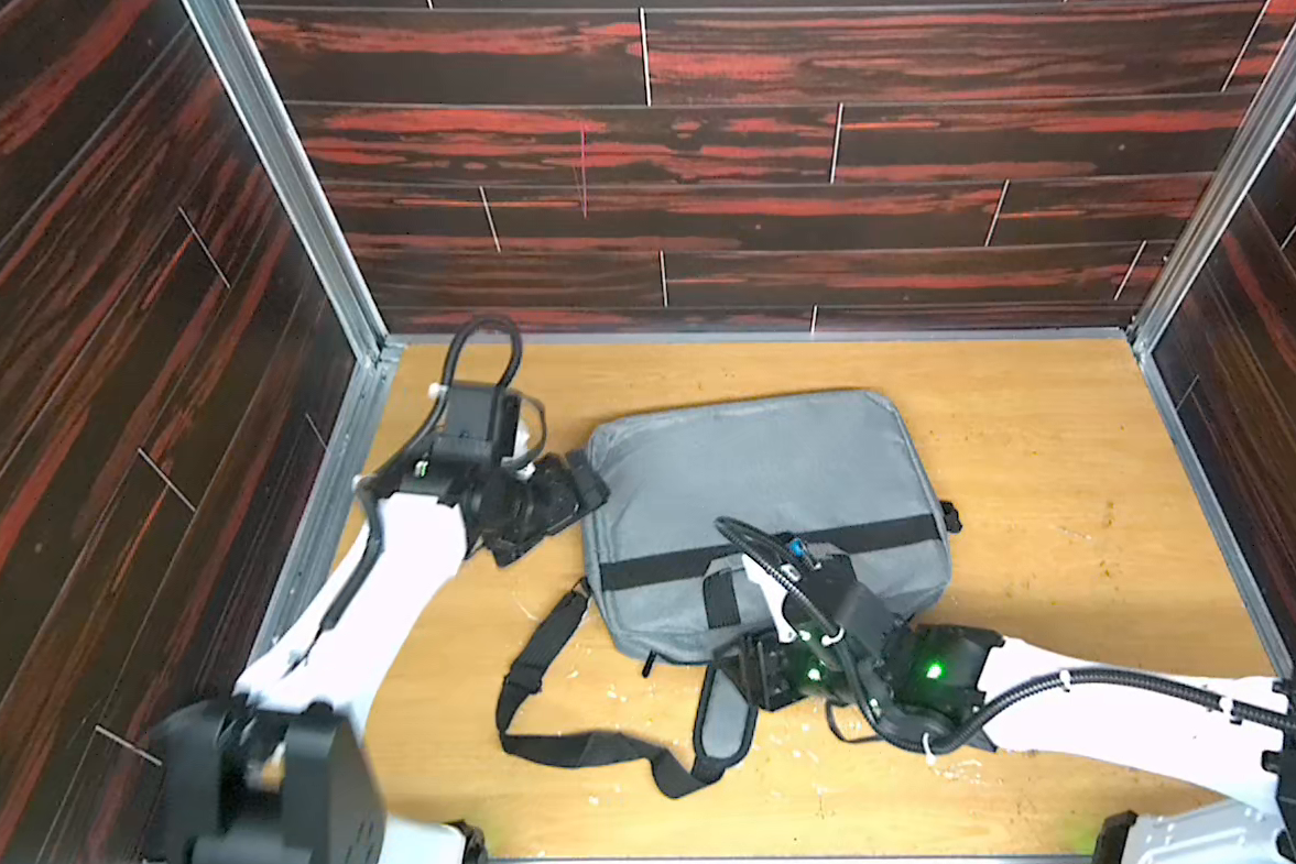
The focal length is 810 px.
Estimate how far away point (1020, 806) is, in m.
0.816
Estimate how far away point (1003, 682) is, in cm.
55.4
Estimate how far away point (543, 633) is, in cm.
92.0
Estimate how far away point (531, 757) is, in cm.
81.7
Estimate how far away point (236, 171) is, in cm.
92.7
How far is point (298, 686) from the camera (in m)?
0.445
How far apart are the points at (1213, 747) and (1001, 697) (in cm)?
12.2
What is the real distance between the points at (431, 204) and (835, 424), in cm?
60.2
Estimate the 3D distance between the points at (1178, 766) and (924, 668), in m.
0.169
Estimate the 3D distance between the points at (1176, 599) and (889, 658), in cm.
54.6
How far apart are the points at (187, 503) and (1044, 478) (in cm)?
101.6
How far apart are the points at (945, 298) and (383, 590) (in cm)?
92.9
